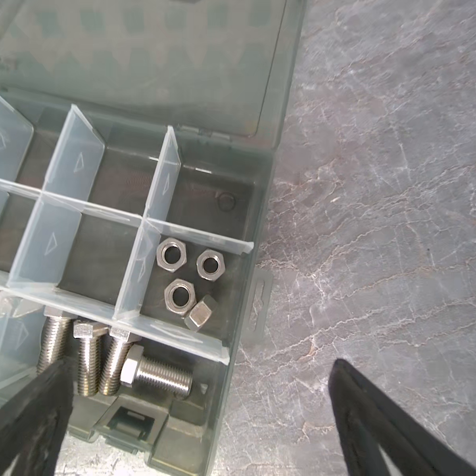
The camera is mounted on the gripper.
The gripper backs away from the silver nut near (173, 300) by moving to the right.
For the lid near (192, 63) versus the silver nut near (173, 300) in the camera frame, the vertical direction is up.
